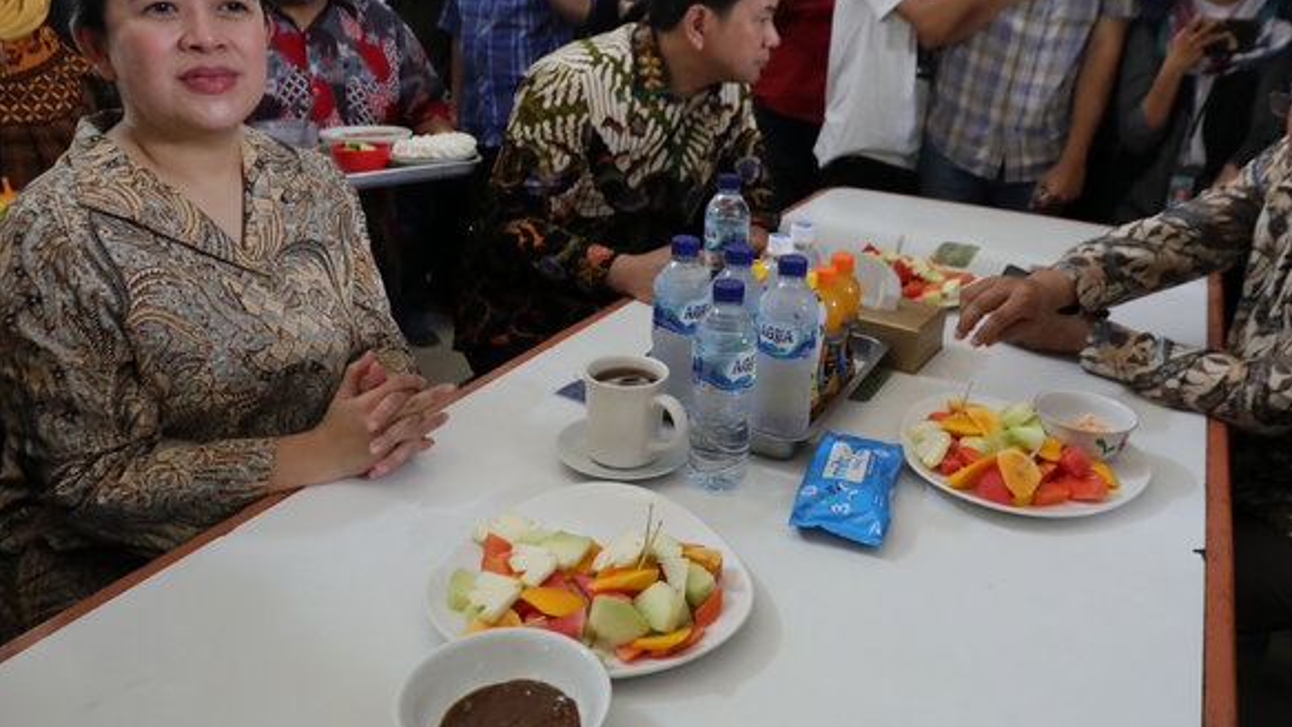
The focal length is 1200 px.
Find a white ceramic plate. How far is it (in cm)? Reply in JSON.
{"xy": [601, 528], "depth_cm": 103.6}
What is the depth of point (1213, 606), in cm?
93.8
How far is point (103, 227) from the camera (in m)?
1.12
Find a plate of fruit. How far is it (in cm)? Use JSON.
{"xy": [597, 577], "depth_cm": 94.5}
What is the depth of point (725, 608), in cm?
92.7
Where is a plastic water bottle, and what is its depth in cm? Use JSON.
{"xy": [721, 391], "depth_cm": 107.7}
